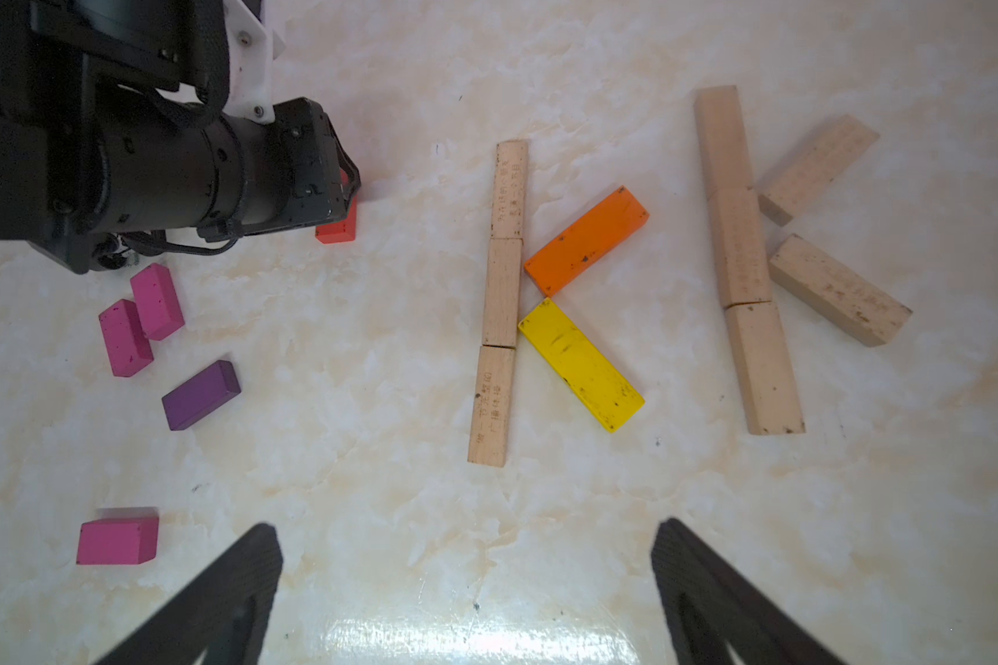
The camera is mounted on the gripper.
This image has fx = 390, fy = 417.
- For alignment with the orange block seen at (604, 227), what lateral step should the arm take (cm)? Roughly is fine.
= 10 right
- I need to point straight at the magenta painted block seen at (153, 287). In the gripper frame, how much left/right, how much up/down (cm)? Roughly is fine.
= 28 left, then 4 down
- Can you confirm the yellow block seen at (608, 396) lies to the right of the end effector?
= yes
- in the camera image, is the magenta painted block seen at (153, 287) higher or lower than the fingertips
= higher
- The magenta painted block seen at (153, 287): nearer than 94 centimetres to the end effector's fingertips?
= yes
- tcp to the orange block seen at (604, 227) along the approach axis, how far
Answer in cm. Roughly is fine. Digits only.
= 22
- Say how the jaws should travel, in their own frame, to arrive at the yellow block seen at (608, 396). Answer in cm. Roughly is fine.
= 10 right, then 7 down, then 15 forward
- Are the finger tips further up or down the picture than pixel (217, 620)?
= up
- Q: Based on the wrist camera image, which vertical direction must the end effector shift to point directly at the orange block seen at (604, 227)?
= up
